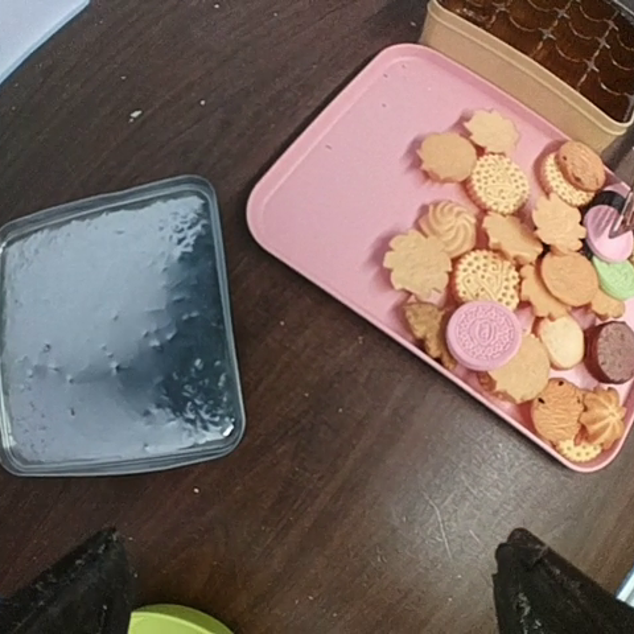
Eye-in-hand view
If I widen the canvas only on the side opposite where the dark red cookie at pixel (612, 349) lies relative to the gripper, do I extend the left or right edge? left
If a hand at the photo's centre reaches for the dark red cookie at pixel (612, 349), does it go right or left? right
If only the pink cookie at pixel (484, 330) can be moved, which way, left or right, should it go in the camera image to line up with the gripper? left
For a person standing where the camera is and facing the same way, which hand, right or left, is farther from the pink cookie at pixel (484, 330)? left
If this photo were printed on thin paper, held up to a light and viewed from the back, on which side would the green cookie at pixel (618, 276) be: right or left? left
